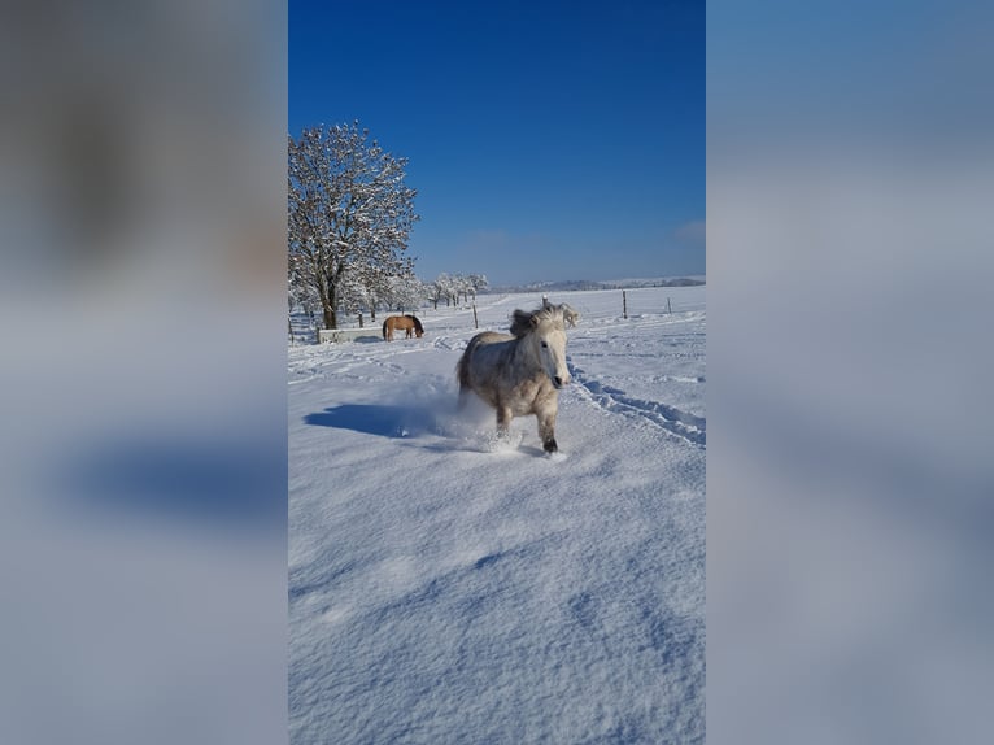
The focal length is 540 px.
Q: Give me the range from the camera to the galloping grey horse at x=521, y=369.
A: ~496.0 cm
